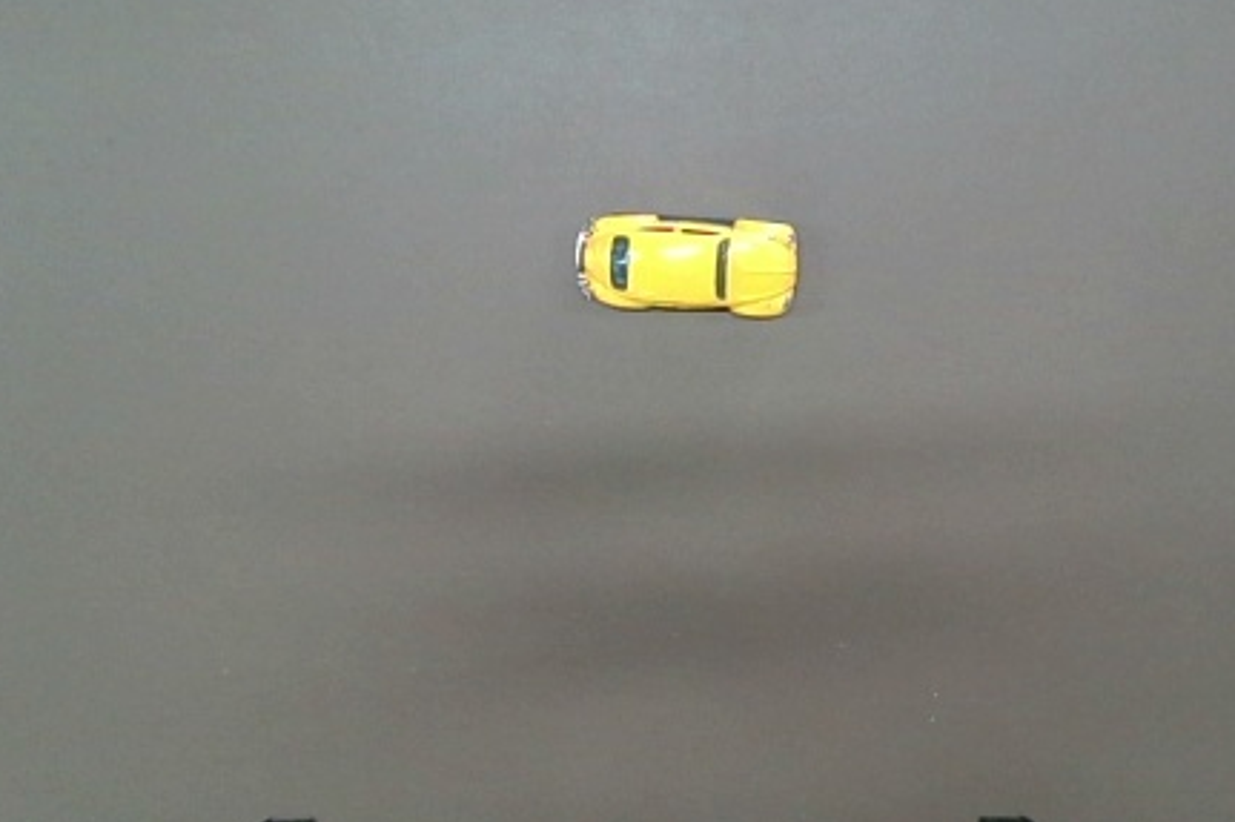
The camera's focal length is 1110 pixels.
how wide the yellow beetle car is? I need it in cm. Return JSON.
=> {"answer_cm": 4.3}
How far does the yellow beetle car extend at its longest? I need it in cm. Return JSON.
=> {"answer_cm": 11.0}
What's the camera's distance to the yellow beetle car? I need it in cm. Return JSON.
=> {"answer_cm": 53.6}
